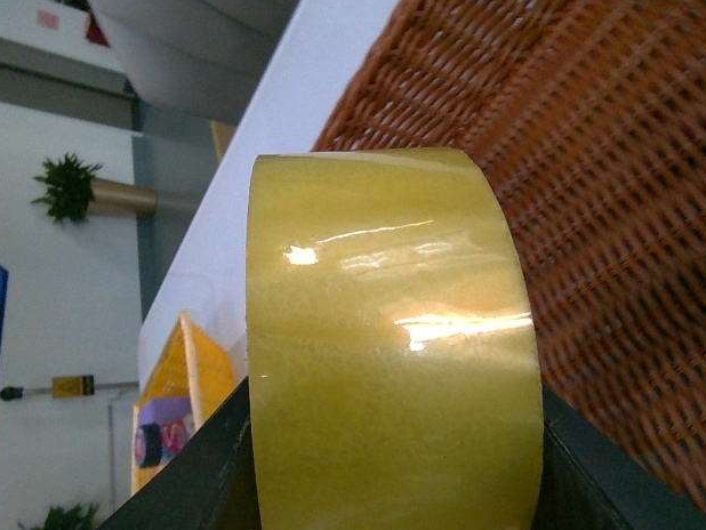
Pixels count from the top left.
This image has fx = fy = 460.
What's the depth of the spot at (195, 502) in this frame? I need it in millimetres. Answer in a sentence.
I'd say 60 millimeters.
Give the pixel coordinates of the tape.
(392, 344)
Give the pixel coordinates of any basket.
(607, 161)
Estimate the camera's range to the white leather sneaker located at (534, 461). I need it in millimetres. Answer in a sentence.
I don't see the white leather sneaker anywhere in the frame.
